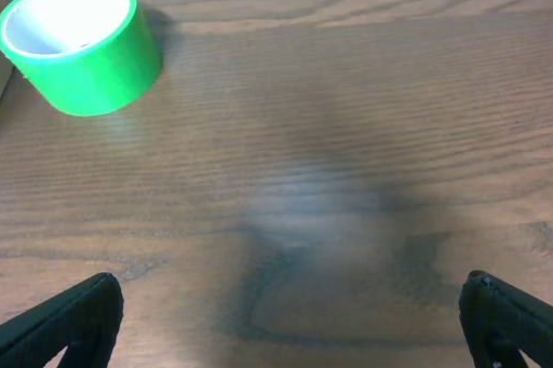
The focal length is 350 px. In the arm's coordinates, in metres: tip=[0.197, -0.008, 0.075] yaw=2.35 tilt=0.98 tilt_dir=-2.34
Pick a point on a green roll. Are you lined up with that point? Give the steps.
Green roll: pixel (72, 35)
Going straight down, the gripper lands at: (293, 338)
Gap right in the image ≈ -0.170 m
Gap up in the image ≈ 0.210 m
Image right, in the arm's axes = (cos(yaw), sin(yaw)) = (cos(2.35), sin(2.35)) = (-0.703, 0.711)
Image up, in the arm's axes = (-sin(yaw), cos(yaw)) = (-0.711, -0.703)
Move = gap right * image right + gap up * image up = -0.170 * (-0.703, 0.711) + 0.210 * (-0.711, -0.703) = (-0.030, -0.268) m
Goal = tip + move = (0.197, -0.008) + (-0.030, -0.268) = (0.167, -0.276) m
Distance to move = sqrt((-0.030)^2 + (-0.268)^2) = 0.270 m
Lined up (within 0.02 m)? 0.270 >= 0.02, so no
